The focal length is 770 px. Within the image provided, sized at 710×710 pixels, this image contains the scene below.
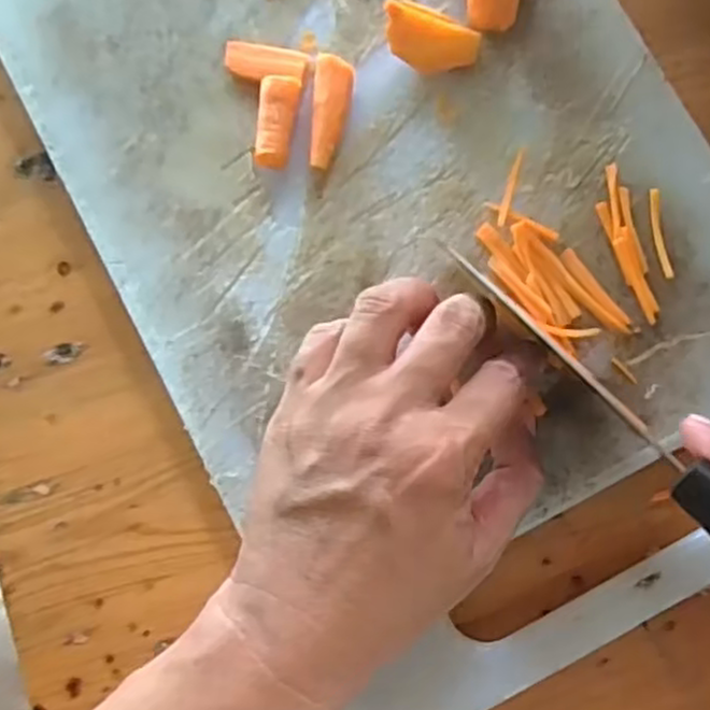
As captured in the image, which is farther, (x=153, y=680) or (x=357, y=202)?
(x=357, y=202)

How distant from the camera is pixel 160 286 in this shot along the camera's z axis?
35.2cm

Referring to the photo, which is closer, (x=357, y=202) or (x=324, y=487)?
(x=324, y=487)

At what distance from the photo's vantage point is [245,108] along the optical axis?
36.8 centimetres

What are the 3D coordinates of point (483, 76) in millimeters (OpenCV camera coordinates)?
(59, -120, 354)

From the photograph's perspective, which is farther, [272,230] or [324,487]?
[272,230]

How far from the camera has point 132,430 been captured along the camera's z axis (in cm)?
34.6

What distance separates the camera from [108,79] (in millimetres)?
383

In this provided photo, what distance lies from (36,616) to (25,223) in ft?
0.570

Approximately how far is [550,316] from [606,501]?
3.16 inches

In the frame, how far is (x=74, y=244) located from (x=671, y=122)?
0.266 meters

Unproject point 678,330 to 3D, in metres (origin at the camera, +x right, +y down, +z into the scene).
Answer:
(0.134, -0.010, 0.307)

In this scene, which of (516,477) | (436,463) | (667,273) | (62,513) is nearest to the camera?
(436,463)

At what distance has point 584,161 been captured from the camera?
0.334 meters

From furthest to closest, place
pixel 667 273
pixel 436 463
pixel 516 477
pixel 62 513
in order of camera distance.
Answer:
pixel 62 513, pixel 667 273, pixel 516 477, pixel 436 463

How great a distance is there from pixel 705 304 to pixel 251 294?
0.624ft

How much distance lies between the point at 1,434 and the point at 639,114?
0.304 meters

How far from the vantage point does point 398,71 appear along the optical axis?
1.185 ft

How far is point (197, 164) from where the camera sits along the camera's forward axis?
364 millimetres

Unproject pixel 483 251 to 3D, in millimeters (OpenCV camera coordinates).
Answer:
(56, -43, 332)

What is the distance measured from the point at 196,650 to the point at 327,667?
4.6 cm

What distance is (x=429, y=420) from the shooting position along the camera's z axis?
256 millimetres

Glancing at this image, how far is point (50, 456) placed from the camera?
1.158 ft
